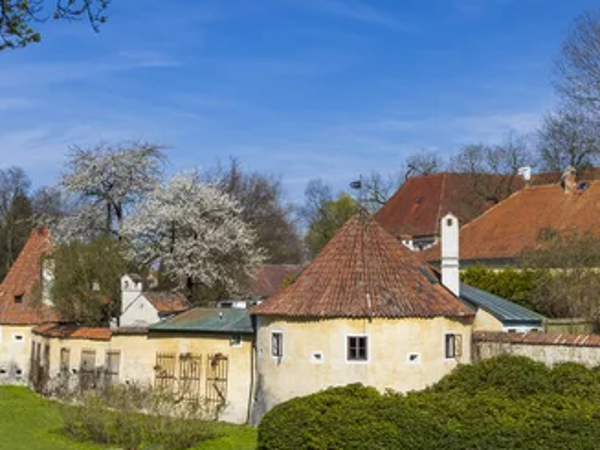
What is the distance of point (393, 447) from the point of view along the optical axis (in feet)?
61.1

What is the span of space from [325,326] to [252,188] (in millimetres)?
53700

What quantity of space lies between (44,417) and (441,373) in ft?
44.4

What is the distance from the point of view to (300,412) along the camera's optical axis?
19792 millimetres

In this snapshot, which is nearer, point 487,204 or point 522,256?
point 522,256

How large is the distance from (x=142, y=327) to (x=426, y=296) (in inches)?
410

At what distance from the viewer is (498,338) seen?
77.5 ft

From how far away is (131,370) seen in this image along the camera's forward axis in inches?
1126

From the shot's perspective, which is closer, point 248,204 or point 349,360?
point 349,360

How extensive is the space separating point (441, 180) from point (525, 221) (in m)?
13.2

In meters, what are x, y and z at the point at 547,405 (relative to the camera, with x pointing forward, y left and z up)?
(18.80, -5.18, -3.78)

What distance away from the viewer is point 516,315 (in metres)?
25.4

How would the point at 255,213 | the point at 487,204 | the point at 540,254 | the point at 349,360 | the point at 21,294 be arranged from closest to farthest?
1. the point at 349,360
2. the point at 540,254
3. the point at 21,294
4. the point at 487,204
5. the point at 255,213

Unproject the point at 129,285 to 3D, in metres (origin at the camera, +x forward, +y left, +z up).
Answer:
(30.40, 5.96, -2.12)

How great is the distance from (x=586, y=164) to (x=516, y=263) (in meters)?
16.9

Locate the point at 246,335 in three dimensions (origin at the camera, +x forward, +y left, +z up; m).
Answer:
(25.82, 1.57, -3.25)

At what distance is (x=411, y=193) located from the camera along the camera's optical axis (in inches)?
2153

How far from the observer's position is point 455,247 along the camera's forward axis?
25376 mm

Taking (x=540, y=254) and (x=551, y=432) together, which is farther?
(x=540, y=254)

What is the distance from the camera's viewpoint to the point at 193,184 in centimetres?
3911

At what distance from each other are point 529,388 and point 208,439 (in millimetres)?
8620

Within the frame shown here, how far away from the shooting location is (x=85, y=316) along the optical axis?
34.3m

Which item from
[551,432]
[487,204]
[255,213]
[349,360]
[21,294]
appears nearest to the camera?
[551,432]
